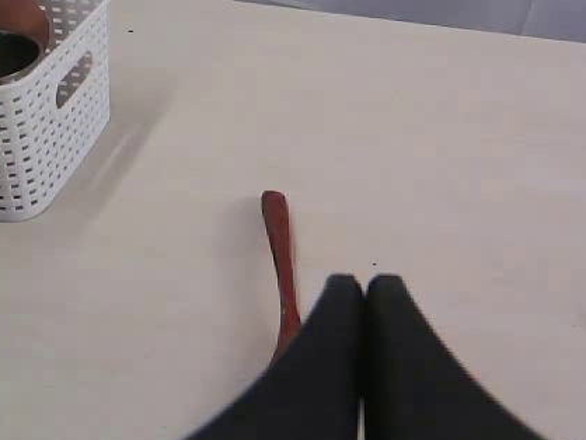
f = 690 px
For my depth test, please say which of the surface at (209,255) and the surface at (404,167) is the farther object. The surface at (404,167).
For my depth test, please say which of the surface at (405,437) and the surface at (415,217) is the farther object. The surface at (415,217).
Looking at this photo, what's the depth of the surface at (582,272), in cm? About 39.6 centimetres.
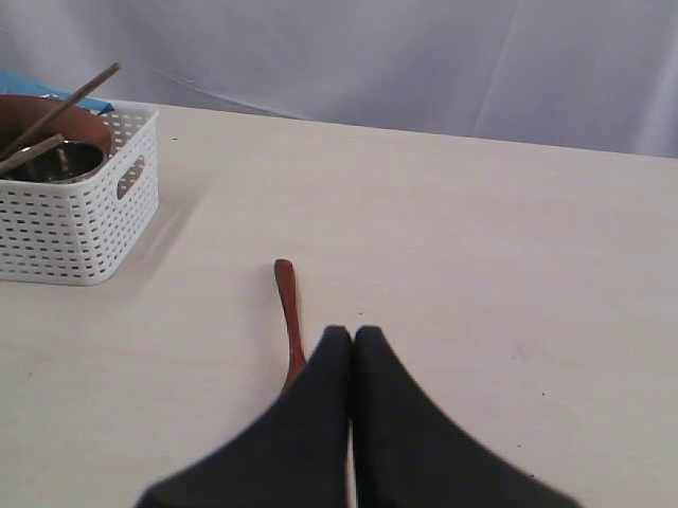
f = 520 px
For my depth test, please say which of the surface at (174,17) and the surface at (238,359) is the farther object. The surface at (174,17).
For my depth test, please say which of the surface at (450,265) and the surface at (418,32) is the farther object. The surface at (418,32).
Looking at this photo, what's the depth of the surface at (653,204), in cm? About 55.3 centimetres.
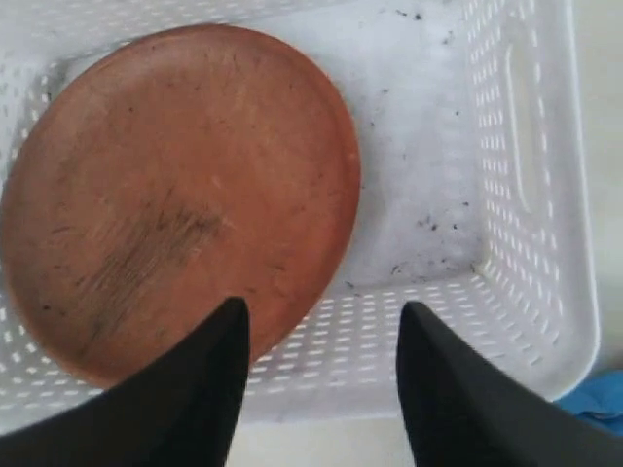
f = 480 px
For my depth test, please say which of the surface at (87,319) and the surface at (364,192) is the farther object. The surface at (364,192).
For my depth test, please say which of the surface at (495,141) and the surface at (265,447) is the farther object. The surface at (265,447).
Looking at this photo, what's the depth of the surface at (458,97), in cm? About 20.7 centimetres.
